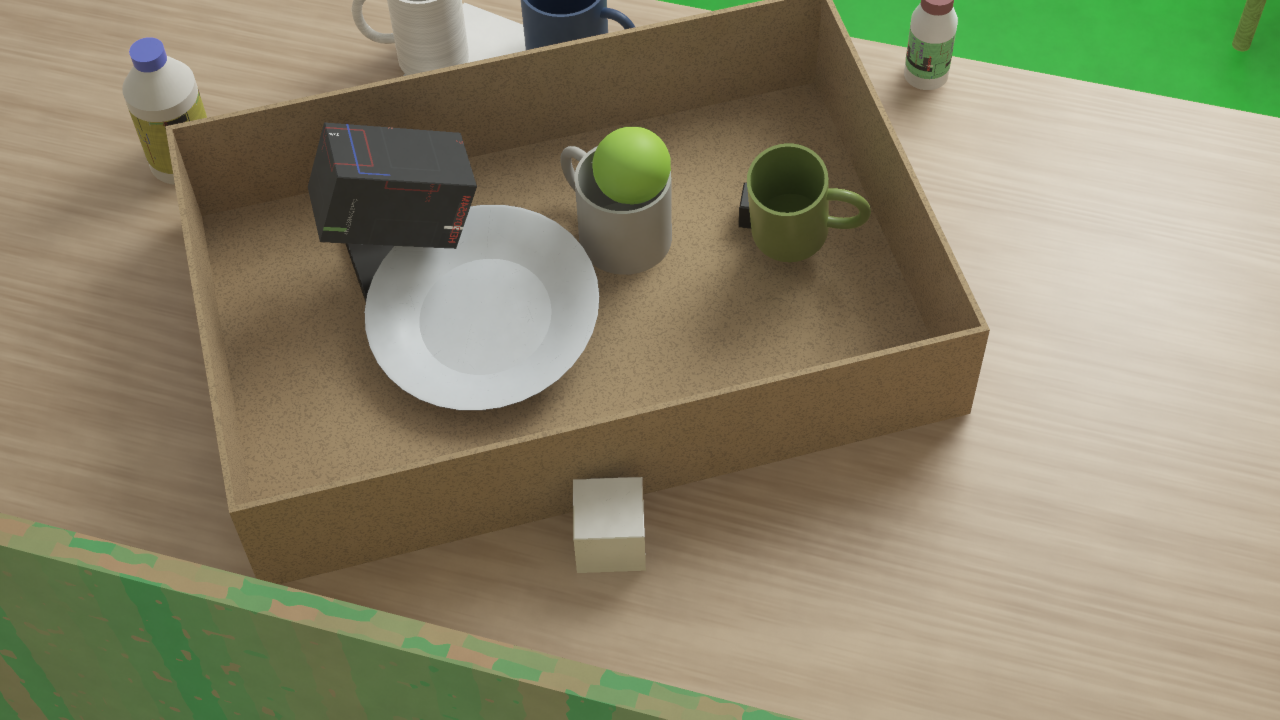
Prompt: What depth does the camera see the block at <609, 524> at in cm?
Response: Close to 140 centimeters.

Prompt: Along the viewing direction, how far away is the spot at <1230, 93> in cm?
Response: The spot at <1230, 93> sits about 280 centimeters away.

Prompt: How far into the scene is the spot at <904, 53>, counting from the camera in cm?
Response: 176 centimeters or so.

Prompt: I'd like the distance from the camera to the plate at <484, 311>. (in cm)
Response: Around 157 centimeters.

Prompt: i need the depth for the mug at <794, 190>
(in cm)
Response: 160 centimeters.

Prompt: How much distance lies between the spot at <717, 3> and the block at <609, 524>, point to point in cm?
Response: Straight line: 170 centimeters.

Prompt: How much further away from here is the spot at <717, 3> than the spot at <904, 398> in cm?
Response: Around 147 centimeters, I think.

